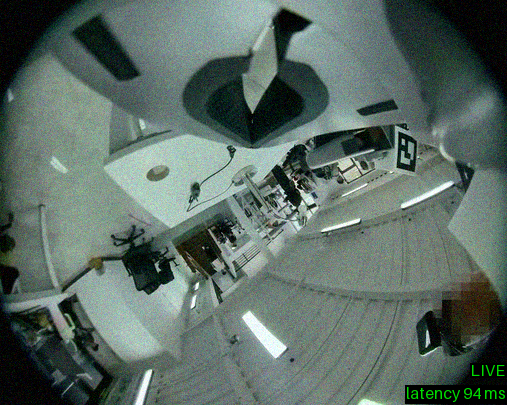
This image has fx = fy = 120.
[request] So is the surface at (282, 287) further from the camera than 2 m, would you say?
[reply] Yep.
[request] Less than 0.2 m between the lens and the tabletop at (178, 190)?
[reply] Nope.
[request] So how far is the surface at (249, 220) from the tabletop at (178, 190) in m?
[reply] Somewhere around 3.49 m.
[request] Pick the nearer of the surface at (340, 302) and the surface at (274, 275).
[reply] Going with the surface at (340, 302).
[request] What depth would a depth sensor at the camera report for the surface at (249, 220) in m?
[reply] Depth: 3.82 m.
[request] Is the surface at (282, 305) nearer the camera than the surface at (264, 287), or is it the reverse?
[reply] The surface at (282, 305), I think.
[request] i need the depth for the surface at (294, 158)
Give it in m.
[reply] Estimated at 2.32 m.
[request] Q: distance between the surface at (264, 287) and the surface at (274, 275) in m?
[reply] Roughly 0.44 m in a straight line.
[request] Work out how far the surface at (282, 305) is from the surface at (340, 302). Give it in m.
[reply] I'd say 1.14 m.
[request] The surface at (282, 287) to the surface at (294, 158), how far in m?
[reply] They're about 3.03 m apart.
